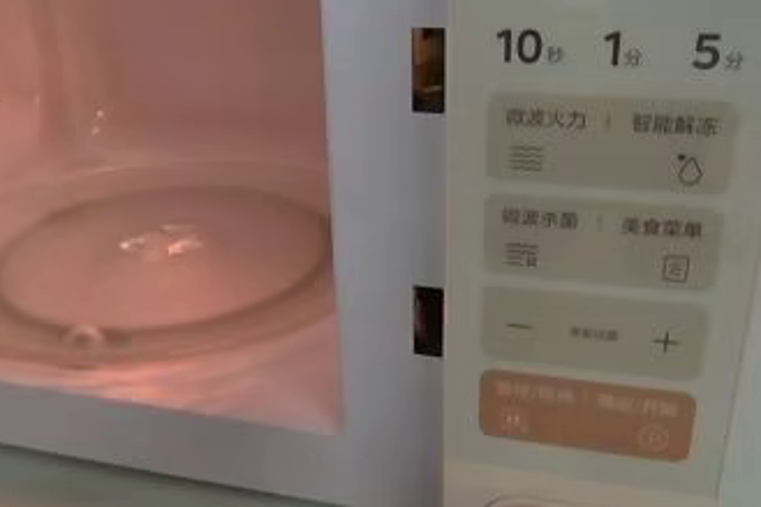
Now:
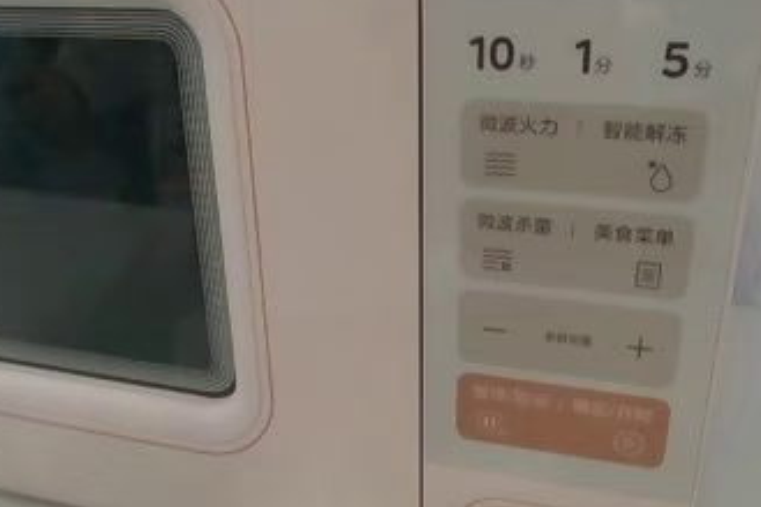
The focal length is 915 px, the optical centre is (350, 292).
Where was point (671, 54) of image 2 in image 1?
[703, 45]
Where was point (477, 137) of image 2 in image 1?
[503, 131]
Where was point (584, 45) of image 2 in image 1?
[613, 37]
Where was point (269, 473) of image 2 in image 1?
[287, 470]
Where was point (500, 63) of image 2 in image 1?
[528, 56]
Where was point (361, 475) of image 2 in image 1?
[381, 472]
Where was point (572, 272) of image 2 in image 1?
[598, 266]
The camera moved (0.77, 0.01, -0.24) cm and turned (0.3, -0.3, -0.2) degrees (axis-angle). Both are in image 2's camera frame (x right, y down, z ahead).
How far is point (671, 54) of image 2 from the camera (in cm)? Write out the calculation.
Same point in image 1: (703, 45)
Lens distortion: small
Corrected for the turn = (703, 45) rotated by (-0.3, 0.3, 0.2) degrees = (709, 51)
Disparity in x = 709 − 671 = 38 px
Pixels from centre = 709 − 350 = 359 px
Depth = (focal length × move right − pixels from centre × move ahead) ÷ disparity = (915 × 0.77 − 359 × (-0.24)) ÷ 38 = (704.55 − (-86.16)) ÷ 38 = 790.71 ÷ 38 = 20.8 cm
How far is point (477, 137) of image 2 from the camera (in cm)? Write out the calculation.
Same point in image 1: (503, 131)
Lens distortion: small
Corrected for the turn = (503, 131) rotated by (-0.3, 0.3, 0.2) degrees = (508, 136)
Disparity in x = 508 − 477 = 31 px
Pixels from centre = 508 − 350 = 158 px
Depth = (focal length × move right − pixels from centre × move ahead) ÷ disparity = (915 × 0.77 − 158 × (-0.24)) ÷ 31 = (704.55 − (-37.92)) ÷ 31 = 742.47 ÷ 31 = 24.0 cm
